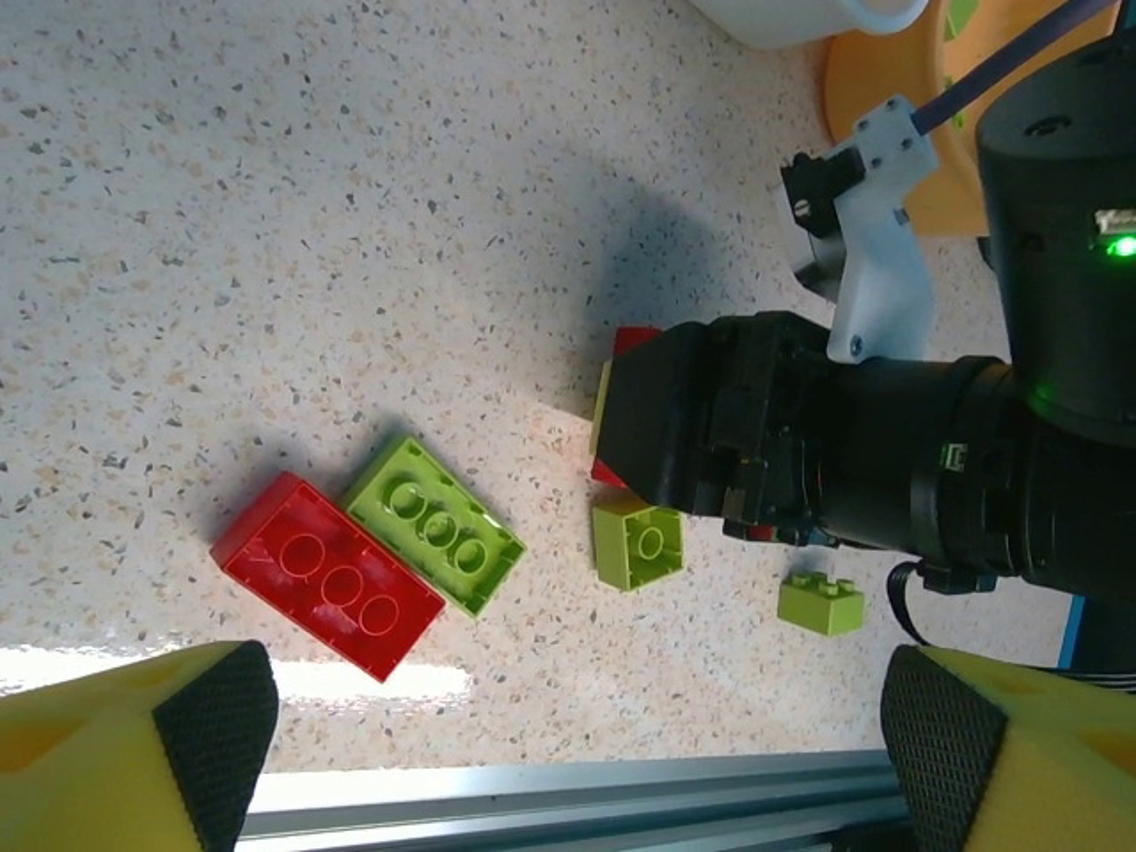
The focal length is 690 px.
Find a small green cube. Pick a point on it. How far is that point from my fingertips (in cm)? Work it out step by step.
Where the fingertips would meet: at (577, 678), depth ≈ 9.3 cm
Small green cube: at (639, 540), depth ≈ 27.7 cm
Ahead = object depth - fingertip depth = 27.7 - 9.3 = 18.4 cm
Right of the fingertips ≈ 2.8 cm
Down from the fingertips ≈ 1.2 cm
Total distance = √(ahead² + right² + down²) = √(18.4² + 2.8² + 1.2²) = 18.7 cm
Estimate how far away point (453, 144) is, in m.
0.23
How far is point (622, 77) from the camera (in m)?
0.27
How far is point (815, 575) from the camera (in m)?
0.37
